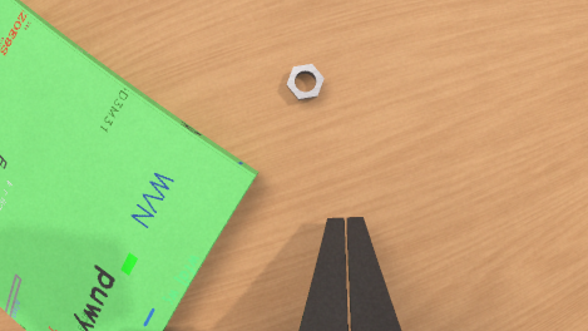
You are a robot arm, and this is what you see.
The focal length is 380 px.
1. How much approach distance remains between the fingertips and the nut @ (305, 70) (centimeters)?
Estimated 3.9 cm.
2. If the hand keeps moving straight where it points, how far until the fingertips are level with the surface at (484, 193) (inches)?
The surface at (484, 193) is 0.8 in ahead.
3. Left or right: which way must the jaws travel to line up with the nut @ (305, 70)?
Looks like left.
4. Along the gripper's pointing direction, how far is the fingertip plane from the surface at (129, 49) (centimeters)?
That'd be 4.5 cm.
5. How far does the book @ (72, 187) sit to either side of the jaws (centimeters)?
Around 10.9 cm to the left.
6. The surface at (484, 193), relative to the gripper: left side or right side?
Right for the surface at (484, 193).
